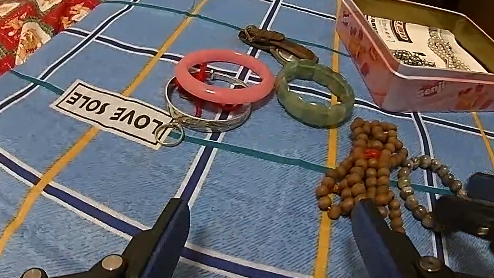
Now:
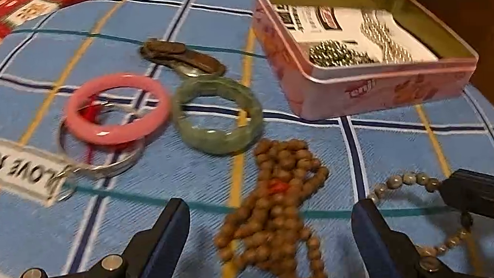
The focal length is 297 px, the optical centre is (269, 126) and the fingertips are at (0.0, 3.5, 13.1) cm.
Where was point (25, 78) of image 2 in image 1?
[124, 42]
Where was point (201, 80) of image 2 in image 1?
[300, 64]
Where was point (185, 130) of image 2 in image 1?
[291, 101]
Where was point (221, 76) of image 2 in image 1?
[317, 64]
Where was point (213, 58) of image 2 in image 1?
[307, 49]
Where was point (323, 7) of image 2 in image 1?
[396, 21]
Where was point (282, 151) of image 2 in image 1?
[376, 127]
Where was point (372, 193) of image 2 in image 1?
[439, 177]
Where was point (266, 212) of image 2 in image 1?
[363, 170]
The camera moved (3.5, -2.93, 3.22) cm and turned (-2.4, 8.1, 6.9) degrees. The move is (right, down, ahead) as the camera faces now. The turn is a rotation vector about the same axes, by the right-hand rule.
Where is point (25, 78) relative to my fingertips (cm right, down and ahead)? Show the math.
Same point in image 1: (124, 42)
Lens distortion: too large to triangulate
Depth by eye ≈ 19.2 cm
Right of the camera ≈ -21.4 cm
Down from the camera ≈ -4.2 cm
Offset = (right, down, depth) - fingertips = (-21.4, -4.2, 19.2) - (0.0, 3.5, 13.1) = (-21.4, -7.7, 6.1) cm
Between the fingers? no
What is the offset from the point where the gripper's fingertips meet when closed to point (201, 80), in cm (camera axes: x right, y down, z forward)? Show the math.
Same point in image 1: (300, 64)
Lens distortion: small
With the camera's turn undone = (300, 64) rotated by (2.4, -8.1, -6.9) degrees = (250, 50)
Disparity in x = 250 - 201 = 49 px
Pixels from centre = 250 - 269 = -19 px
Depth = (focal length · move right - pixels from centre · move ahead) / disparity = (297 · 3.5 - (-19) · 3.22) / 49 = (1039.5 - (-61.18)) / 49 = 1100.68 / 49 = 22.5 cm
Right of the camera ≈ -5.3 cm
Down from the camera ≈ -3.5 cm
Offset = (right, down, depth) - fingertips = (-5.3, -3.5, 22.5) - (0.0, 3.5, 13.1) = (-5.3, -7.0, 9.4) cm
Between the fingers? no
